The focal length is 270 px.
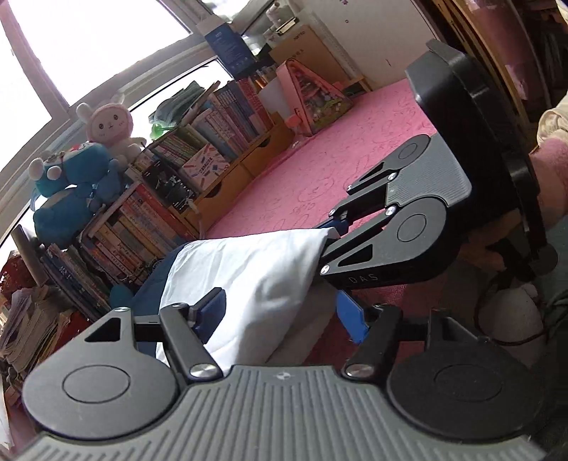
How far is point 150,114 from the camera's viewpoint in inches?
28.63

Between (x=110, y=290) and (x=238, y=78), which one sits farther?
(x=238, y=78)

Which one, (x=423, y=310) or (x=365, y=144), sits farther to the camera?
(x=365, y=144)

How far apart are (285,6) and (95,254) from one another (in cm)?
96.5

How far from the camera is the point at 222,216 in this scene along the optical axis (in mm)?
710

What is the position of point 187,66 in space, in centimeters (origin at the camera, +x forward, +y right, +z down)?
(85.8, -38.0, -65.2)

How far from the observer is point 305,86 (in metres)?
0.71

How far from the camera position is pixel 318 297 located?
7.05 inches

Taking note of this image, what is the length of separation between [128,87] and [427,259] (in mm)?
1001

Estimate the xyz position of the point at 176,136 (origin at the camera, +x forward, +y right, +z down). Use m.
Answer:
(0.731, -0.328, -0.287)

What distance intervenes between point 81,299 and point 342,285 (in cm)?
61.9

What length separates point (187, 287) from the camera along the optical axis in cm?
25.0

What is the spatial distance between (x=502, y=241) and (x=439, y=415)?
0.411 feet

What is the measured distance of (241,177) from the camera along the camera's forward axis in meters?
0.76

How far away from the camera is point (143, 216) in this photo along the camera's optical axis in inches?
24.80

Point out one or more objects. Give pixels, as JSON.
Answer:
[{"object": "garment", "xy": [248, 277]}]

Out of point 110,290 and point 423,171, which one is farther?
point 110,290

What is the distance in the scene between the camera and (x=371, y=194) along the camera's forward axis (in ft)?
0.60
